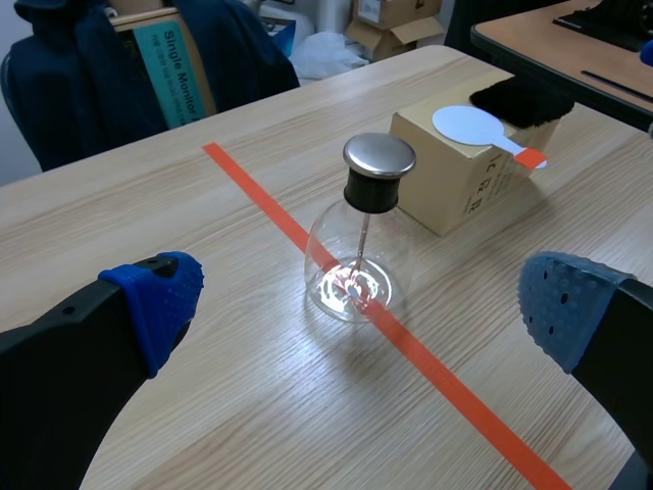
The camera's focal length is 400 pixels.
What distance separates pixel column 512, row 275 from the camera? Roughly 15.9 in from the viewpoint.
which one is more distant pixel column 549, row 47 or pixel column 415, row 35 Pixel column 415, row 35 is more distant.
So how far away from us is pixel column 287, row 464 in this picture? Pixel column 287, row 464 sits about 11.1 in away.
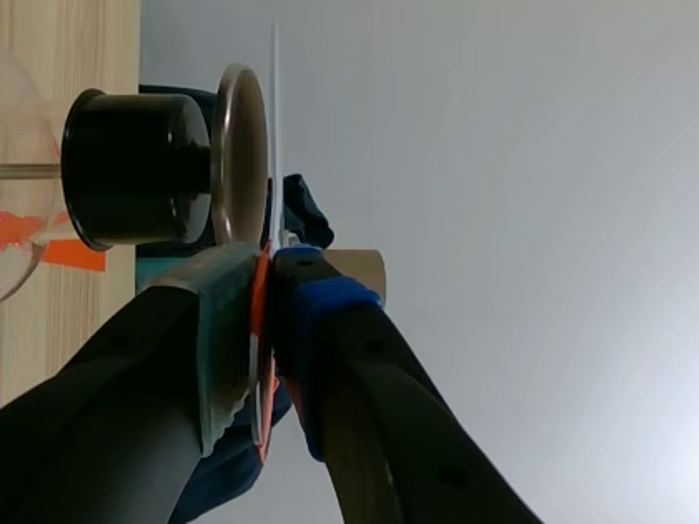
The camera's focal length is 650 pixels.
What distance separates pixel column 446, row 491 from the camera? Roughly 2.5 in from the viewpoint.
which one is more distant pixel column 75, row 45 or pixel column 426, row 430 Pixel column 75, row 45 is more distant.
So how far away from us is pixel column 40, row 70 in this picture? Pixel column 40, row 70 sits about 14.3 in away.
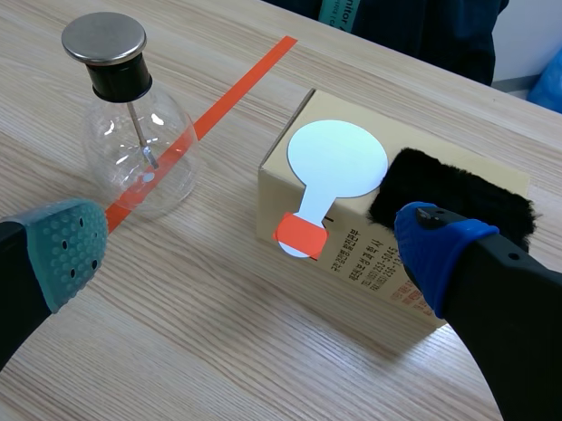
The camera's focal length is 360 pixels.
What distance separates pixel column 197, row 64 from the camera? Roughly 17.7 in from the viewpoint.
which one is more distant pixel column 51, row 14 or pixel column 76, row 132 Pixel column 51, row 14 is more distant.
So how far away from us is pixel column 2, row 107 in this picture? Pixel column 2, row 107 sits about 15.3 in away.
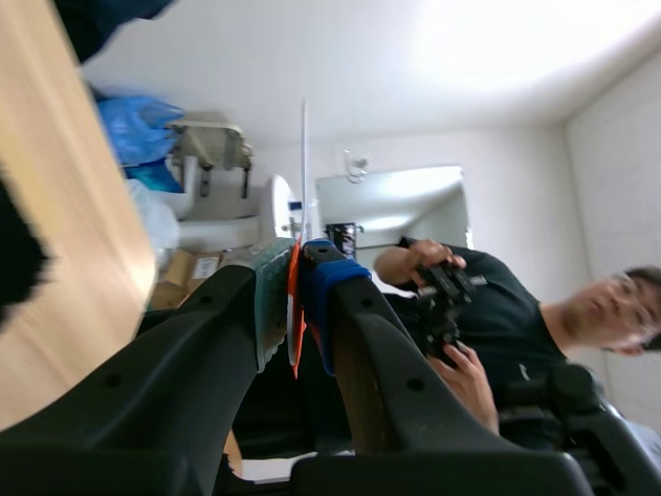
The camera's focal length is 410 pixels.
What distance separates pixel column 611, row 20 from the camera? Roughly 56.2 in from the viewpoint.
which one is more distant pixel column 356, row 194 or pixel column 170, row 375 Pixel column 356, row 194 is more distant.
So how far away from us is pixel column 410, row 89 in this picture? Pixel column 410, row 89 sits about 73.0 in away.
